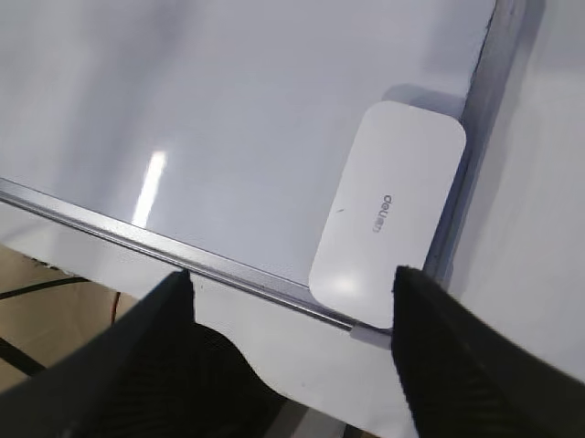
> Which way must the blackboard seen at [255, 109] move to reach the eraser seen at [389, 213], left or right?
right
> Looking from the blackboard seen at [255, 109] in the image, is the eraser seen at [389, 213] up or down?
down
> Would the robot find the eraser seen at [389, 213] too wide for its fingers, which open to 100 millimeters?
no
